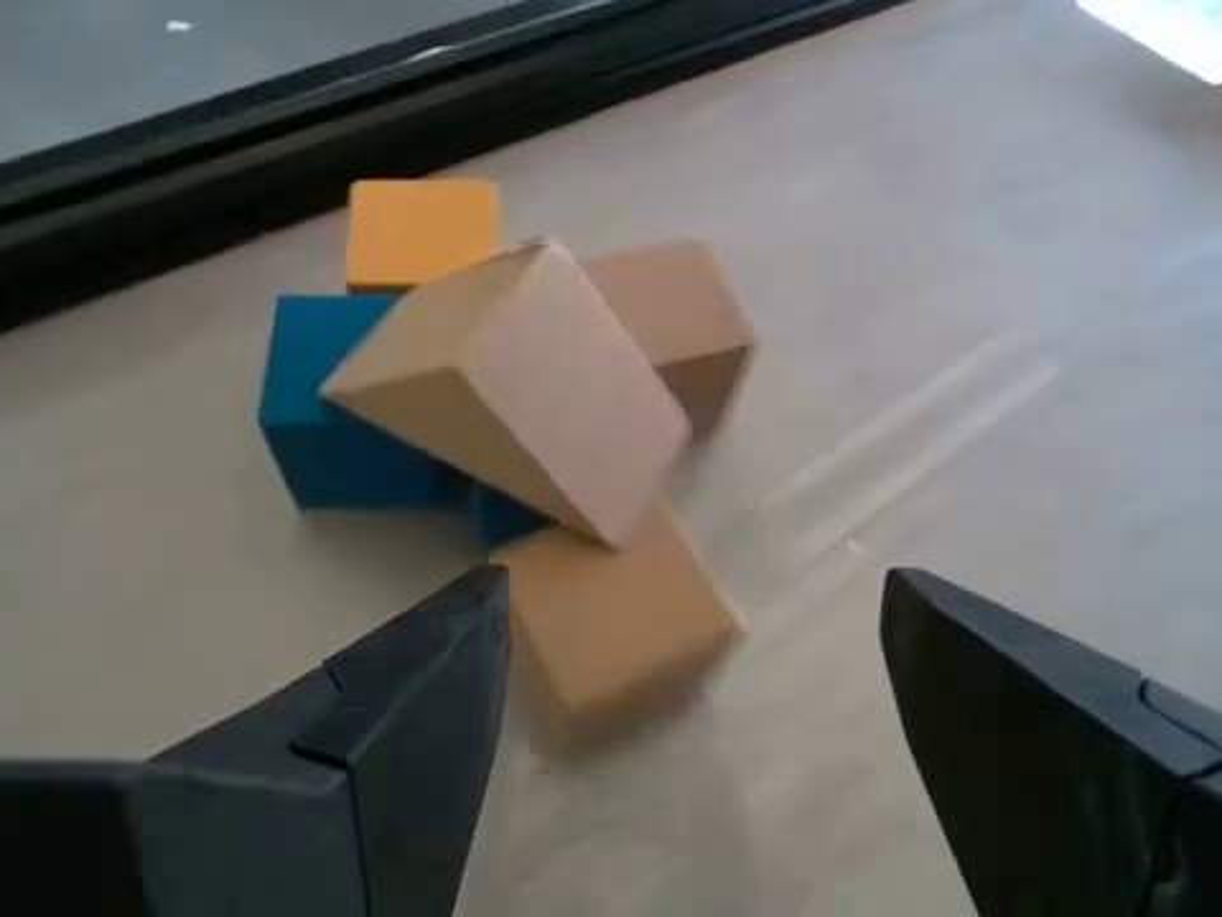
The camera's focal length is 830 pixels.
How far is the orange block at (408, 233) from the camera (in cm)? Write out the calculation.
Physical size ≈ 3.0 cm
Edges: (350, 233), (500, 233)
Size in the image = 500 - 350 = 150 px
Distance from the camera = focal length · physical size / size in the image = 830 · 3.0 / 150 = 16.6 cm
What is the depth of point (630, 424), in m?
0.140
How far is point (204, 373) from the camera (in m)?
0.182
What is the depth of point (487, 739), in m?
0.094
